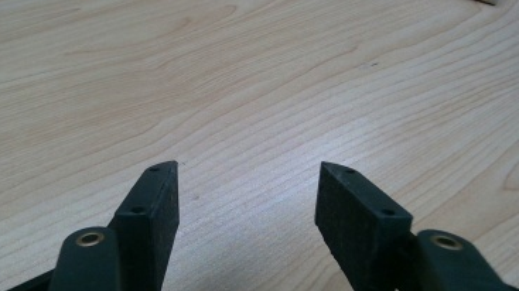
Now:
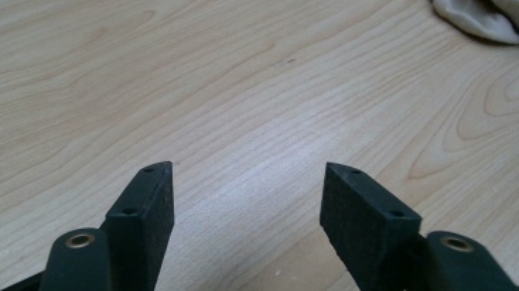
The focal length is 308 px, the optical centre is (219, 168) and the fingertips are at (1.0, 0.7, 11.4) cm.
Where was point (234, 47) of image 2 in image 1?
[316, 46]
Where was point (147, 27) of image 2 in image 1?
[230, 20]
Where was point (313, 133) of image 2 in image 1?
[400, 135]
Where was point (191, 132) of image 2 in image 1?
[279, 122]
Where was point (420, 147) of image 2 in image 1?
[515, 159]
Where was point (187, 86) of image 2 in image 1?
[272, 79]
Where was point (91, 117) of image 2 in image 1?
[181, 99]
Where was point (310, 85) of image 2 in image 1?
[395, 89]
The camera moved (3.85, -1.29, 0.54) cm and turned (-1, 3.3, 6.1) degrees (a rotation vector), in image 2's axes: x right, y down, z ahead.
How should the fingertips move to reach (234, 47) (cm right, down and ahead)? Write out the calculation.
Match in image 1: (316, 46)
Lens distortion: small
With the camera's turn undone = (316, 46) rotated by (1, -3.3, -6.1) degrees = (284, 33)
Shift in x = 284 - 234 = 50 px
Pixels from centre = 284 - 219 = 65 px
Depth = (focal length * move right - pixels from centre * move ahead) / shift = (308 * 3.85 - 65 * 0.54) / 50 = (1185.8 - 35.1) / 50 = 1150.7 / 50 = 23.0 cm
Right of the camera = (x - centre x) * depth / focal length = (234 - 219) * 23.0 / 308 = 1.1 cm
Down from the camera = (y - centre y) * depth / focal length = (47 - 168) * 23.0 / 308 = -9.0 cm
From the fingertips = (right, down, depth) - fingertips = (1.1, -9.0, 23.0) - (1.0, 0.7, 11.4) = (0.1, -9.7, 11.6) cm
Would closing now pinch that exact spot? no
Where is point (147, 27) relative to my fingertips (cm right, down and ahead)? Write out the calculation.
Match in image 1: (230, 20)
Lens distortion: small
With the camera's turn undone = (230, 20) rotated by (1, -3.3, -6.1) degrees = (196, 14)
Shift in x = 196 - 147 = 49 px
Pixels from centre = 196 - 219 = -23 px
Depth = (focal length * move right - pixels from centre * move ahead) / shift = (308 * 3.85 - (-23) * 0.54) / 49 = (1185.8 - (-12.42)) / 49 = 1198.22 / 49 = 24.5 cm
Right of the camera = (x - centre x) * depth / focal length = (147 - 219) * 24.5 / 308 = -5.7 cm
Down from the camera = (y - centre y) * depth / focal length = (27 - 168) * 24.5 / 308 = -11.2 cm
From the fingertips = (right, down, depth) - fingertips = (-5.7, -11.2, 24.5) - (1.0, 0.7, 11.4) = (-6.7, -11.9, 13.1) cm
Would closing now pinch that exact spot? no
